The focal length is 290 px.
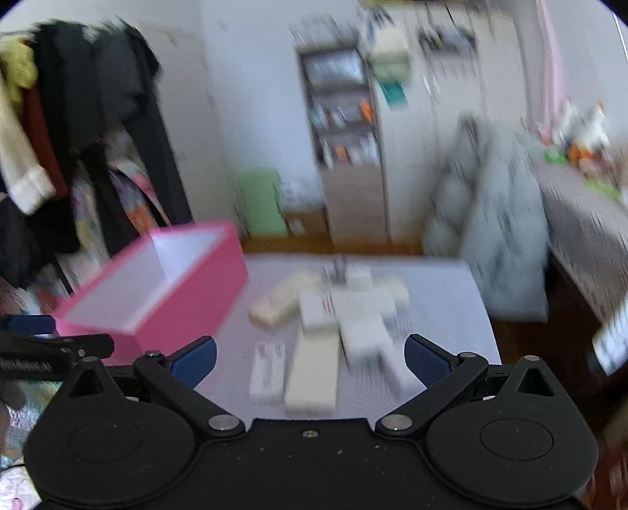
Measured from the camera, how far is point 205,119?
2084 millimetres

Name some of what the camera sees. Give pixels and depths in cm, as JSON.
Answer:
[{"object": "long power bank", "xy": [312, 373], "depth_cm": 30.2}]

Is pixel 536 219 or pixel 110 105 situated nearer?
pixel 536 219

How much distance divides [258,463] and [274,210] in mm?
2658

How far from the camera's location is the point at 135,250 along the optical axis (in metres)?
0.485

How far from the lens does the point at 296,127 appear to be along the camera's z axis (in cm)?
220.4

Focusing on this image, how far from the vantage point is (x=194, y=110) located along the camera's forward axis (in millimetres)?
1929

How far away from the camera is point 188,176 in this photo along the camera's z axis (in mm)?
1931

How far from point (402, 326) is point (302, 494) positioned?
0.351 m

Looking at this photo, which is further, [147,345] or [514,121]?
[514,121]

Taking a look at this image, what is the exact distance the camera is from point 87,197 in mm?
850

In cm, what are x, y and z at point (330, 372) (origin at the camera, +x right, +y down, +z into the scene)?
(2.2, 10.7, 30.0)

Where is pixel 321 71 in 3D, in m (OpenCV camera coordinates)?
(0.080, -1.398, 1.696)

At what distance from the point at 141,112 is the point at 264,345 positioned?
107.0 cm

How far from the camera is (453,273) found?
1.481ft

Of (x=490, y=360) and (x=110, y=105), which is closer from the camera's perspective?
(x=490, y=360)

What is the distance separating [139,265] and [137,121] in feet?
2.602

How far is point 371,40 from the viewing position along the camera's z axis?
4.500 feet
